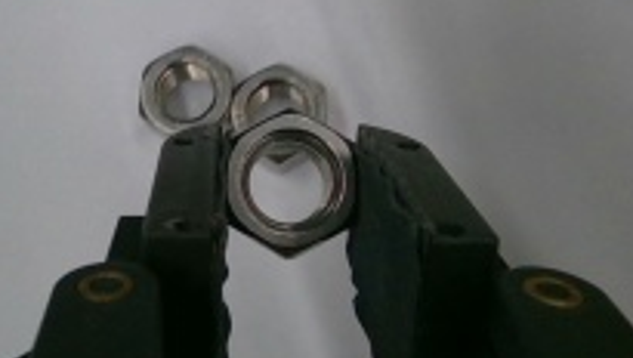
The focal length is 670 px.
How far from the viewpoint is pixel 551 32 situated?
0.559 ft

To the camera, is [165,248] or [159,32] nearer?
[165,248]

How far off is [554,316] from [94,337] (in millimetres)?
44

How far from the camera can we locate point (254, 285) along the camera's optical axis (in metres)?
0.156

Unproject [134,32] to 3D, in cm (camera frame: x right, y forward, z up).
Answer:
(-4.7, 16.7, 3.8)

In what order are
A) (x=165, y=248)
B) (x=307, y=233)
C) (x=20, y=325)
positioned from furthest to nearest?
(x=20, y=325)
(x=307, y=233)
(x=165, y=248)

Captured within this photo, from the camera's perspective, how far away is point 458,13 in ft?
0.560

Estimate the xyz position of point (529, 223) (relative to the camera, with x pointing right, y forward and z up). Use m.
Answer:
(0.047, 0.161, -0.010)

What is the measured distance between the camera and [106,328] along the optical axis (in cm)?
6.3

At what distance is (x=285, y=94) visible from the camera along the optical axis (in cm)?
16.3

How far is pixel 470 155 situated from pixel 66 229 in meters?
0.098

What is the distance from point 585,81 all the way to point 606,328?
0.112 metres

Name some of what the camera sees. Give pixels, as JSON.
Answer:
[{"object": "steel hex nut", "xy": [248, 208]}]

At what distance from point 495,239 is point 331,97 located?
0.309ft

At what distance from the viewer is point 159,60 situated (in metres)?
0.155

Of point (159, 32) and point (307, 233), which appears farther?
point (159, 32)

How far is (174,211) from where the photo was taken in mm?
79

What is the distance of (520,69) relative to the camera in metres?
0.168
